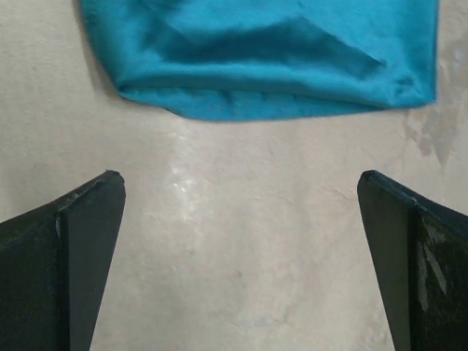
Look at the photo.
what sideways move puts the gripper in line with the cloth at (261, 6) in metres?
Right: 0.010 meters.
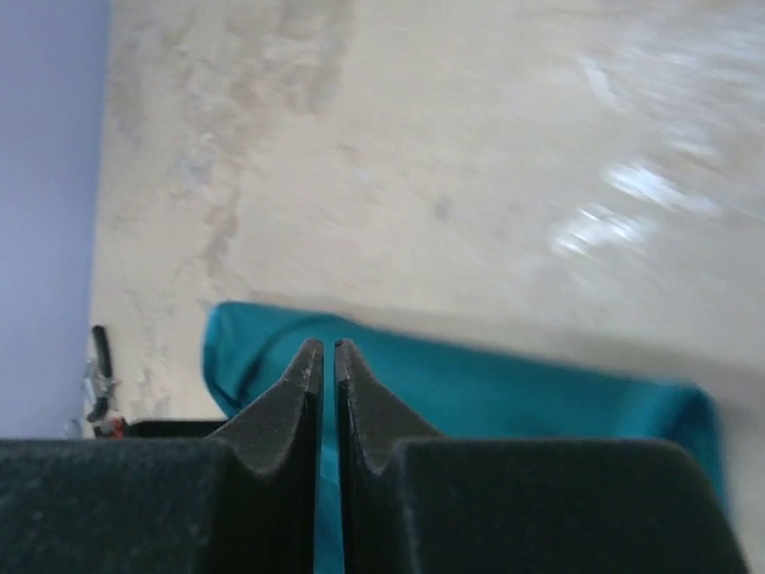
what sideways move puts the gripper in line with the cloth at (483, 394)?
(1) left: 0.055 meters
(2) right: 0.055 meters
(2) right: 0.055 meters
